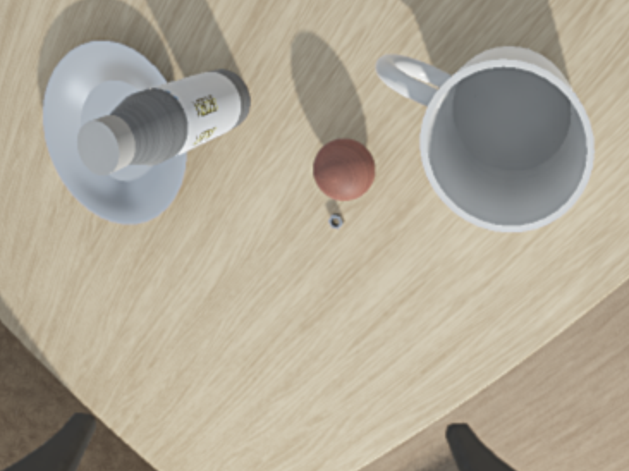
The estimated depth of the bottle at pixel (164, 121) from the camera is 11 inches.
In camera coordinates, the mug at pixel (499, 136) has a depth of 12 inches.
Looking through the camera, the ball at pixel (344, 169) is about 13 inches away.
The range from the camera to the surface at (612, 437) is 54 inches.
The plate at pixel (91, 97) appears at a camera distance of 16 inches.
